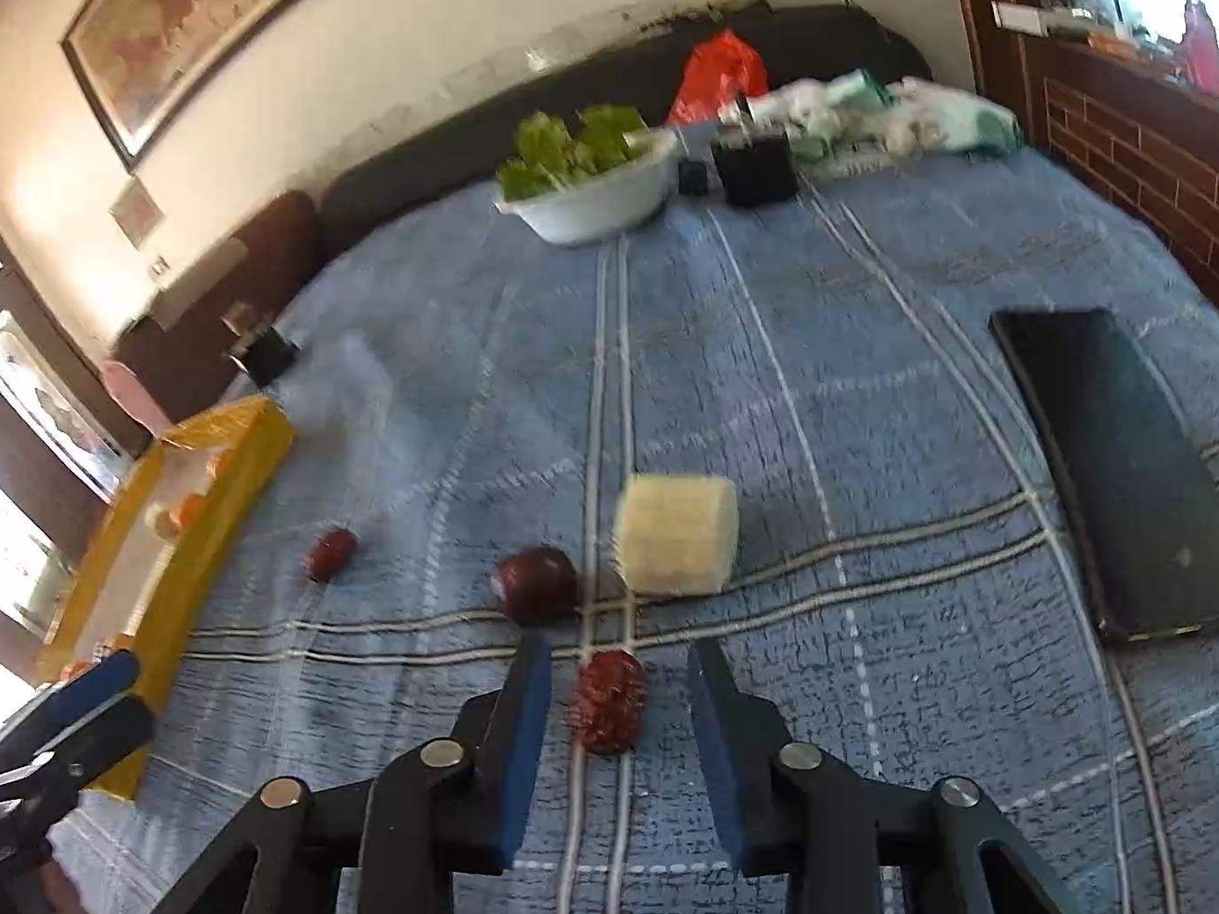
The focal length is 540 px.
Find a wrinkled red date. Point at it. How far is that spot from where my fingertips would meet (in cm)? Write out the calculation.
Where the fingertips would meet: at (617, 662), depth ≈ 12.9 cm
Wrinkled red date: at (609, 697), depth ≈ 14.7 cm
Forward = object depth - fingertip depth = 14.7 - 12.9 = 1.8 cm
Right of the fingertips ≈ -0.2 cm
Down from the fingertips ≈ 1.6 cm
Total distance = √(forward² + right² + down²) = √(1.8² + (-0.2)² + 1.6²) = 2.4 cm
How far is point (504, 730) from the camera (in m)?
0.083
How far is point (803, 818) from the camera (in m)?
0.064
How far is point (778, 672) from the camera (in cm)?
14.6
